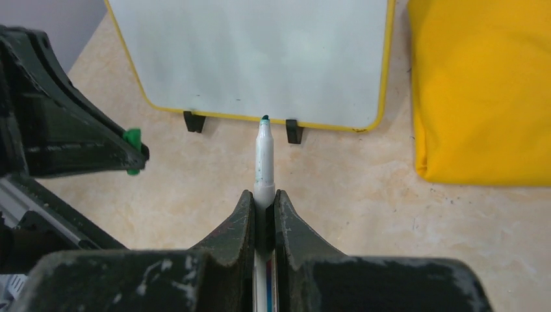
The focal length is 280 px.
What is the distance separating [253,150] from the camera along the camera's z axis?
38.1cm

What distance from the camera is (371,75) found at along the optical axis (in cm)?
26.9

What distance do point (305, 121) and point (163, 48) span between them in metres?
0.207

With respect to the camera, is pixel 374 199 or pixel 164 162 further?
pixel 164 162

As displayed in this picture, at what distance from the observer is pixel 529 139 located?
0.238 meters

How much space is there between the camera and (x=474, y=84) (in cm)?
26.5

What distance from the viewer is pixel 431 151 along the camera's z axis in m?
0.272

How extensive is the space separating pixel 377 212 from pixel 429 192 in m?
0.056

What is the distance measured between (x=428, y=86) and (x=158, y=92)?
354 mm

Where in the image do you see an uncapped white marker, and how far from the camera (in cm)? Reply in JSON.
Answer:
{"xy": [262, 162], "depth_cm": 12.3}

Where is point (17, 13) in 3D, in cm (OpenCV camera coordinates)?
(-52.1, -29.0, 56.2)

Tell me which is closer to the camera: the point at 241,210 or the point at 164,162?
the point at 241,210

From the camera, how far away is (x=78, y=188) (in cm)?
48.4

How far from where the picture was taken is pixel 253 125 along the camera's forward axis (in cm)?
39.5

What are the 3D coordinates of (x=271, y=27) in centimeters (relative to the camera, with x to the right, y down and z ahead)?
(-0.4, -13.2, 28.3)

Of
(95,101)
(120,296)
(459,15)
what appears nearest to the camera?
(120,296)

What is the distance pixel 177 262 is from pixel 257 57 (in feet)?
0.996

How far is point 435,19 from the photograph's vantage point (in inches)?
11.83
